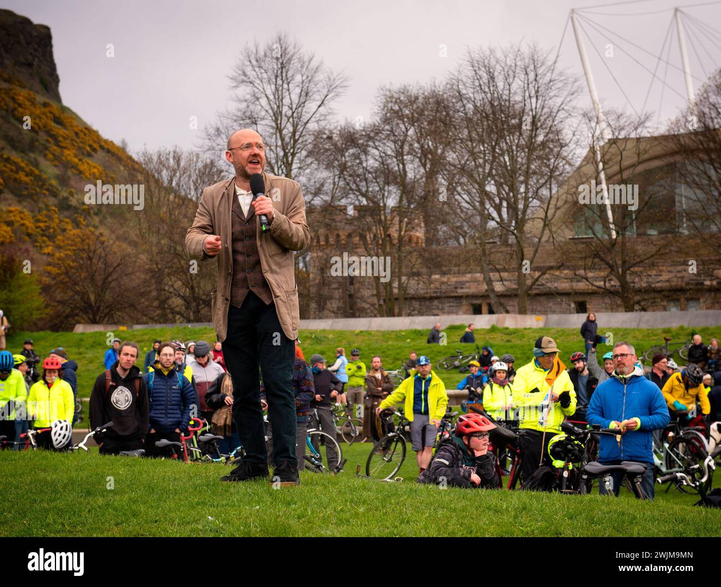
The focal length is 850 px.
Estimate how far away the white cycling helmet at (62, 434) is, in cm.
1083.6
